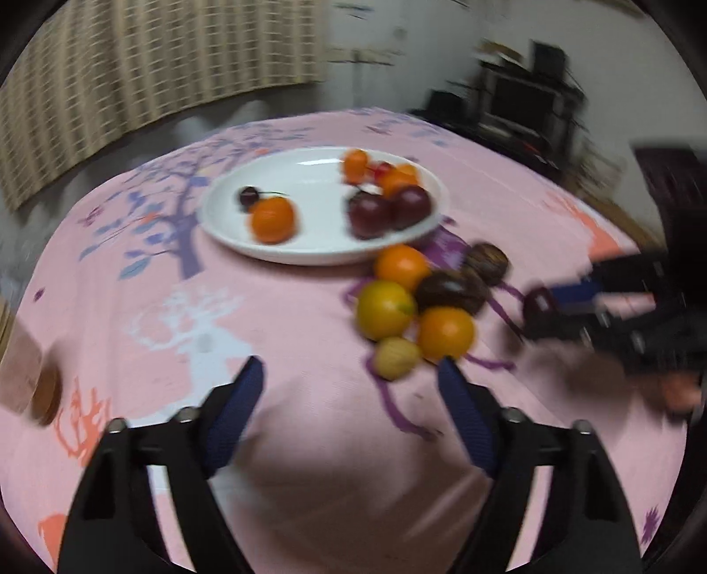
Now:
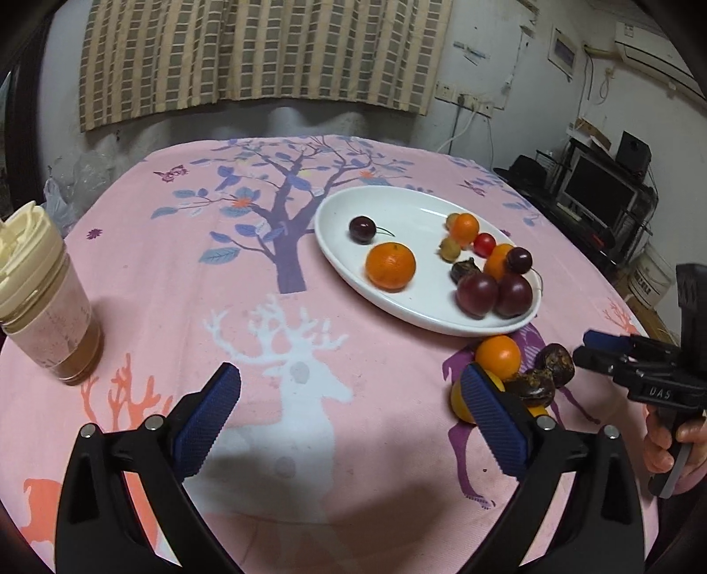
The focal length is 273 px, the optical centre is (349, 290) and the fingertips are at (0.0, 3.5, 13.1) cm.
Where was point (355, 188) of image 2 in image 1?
[244, 166]
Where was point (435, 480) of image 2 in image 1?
[358, 418]
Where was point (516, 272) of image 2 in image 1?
[410, 185]
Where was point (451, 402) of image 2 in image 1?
[357, 330]
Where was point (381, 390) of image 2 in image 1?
[280, 336]
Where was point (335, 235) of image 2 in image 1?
[225, 213]
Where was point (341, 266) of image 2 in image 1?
[225, 238]
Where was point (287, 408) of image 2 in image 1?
[196, 377]
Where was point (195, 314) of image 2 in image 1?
[119, 324]
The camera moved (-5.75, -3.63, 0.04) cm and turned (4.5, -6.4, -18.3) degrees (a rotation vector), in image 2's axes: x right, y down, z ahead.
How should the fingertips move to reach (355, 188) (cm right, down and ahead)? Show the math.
Same point in image 1: (244, 166)
Lens distortion: too large to triangulate
Depth ≈ 32.9 cm
Right of the camera ≈ 0.8 cm
Down from the camera ≈ -13.0 cm
From the fingertips = (right, down, depth) - fingertips = (0.8, -13.0, 32.9) - (0.0, 3.5, 13.1) = (0.8, -16.5, 19.8) cm
Is that point where the fingertips would close? no
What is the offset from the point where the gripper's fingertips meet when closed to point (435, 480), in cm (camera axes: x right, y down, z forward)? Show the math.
Same point in image 1: (358, 418)
Lens distortion: too large to triangulate
Depth ≈ 13.2 cm
Right of the camera ≈ 5.3 cm
Down from the camera ≈ 11.7 cm
From the fingertips = (right, down, depth) - fingertips = (5.3, 11.7, 13.2) - (0.0, 3.5, 13.1) = (5.3, 8.2, 0.1) cm
Is that point where the fingertips would close? no
